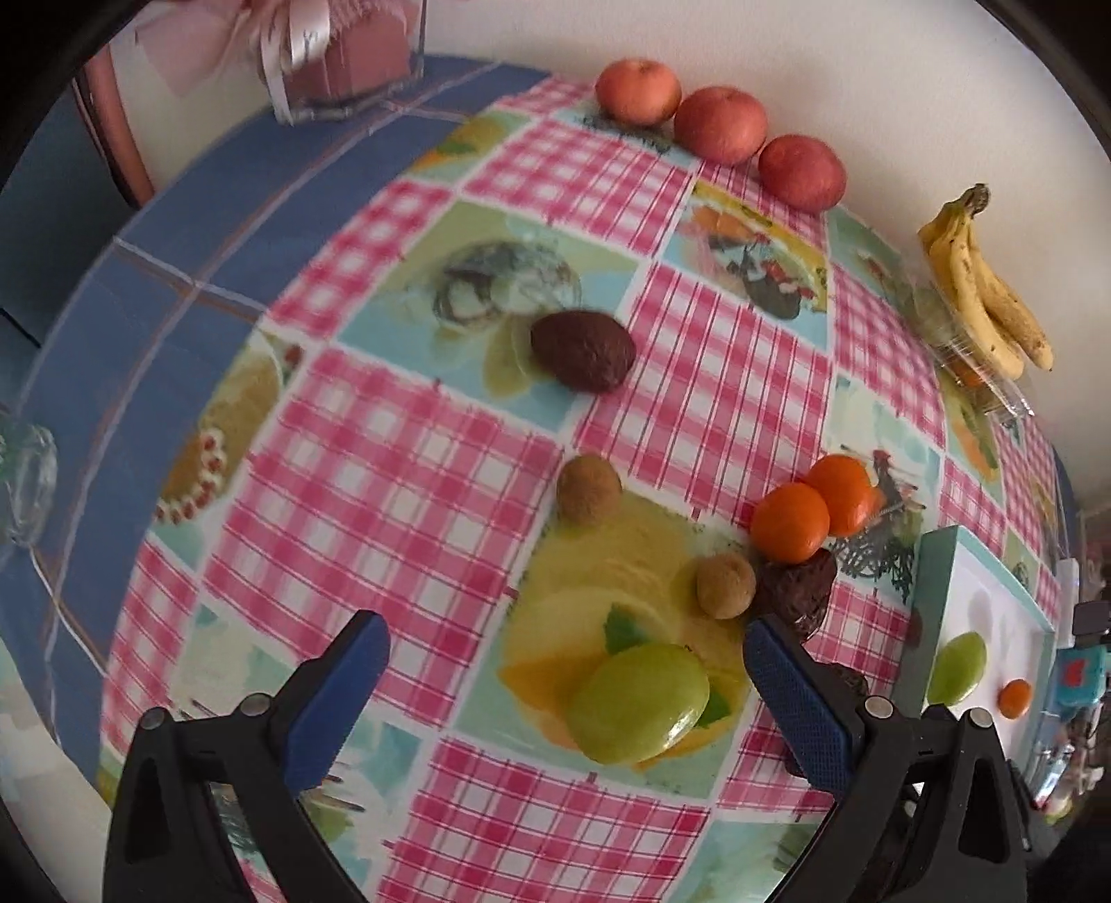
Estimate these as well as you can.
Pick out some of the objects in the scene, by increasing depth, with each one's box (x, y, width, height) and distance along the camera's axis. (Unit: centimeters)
- green mango: [566, 643, 144, 122], 12.3 cm
- dark wrinkled fruit: [751, 548, 86, 94], 14.5 cm
- brown round fruit: [556, 454, 66, 73], 14.9 cm
- brown round fruit: [696, 552, 60, 68], 15.1 cm
- dark wrinkled fruit: [531, 310, 105, 84], 15.9 cm
- red apple: [758, 135, 89, 79], 22.4 cm

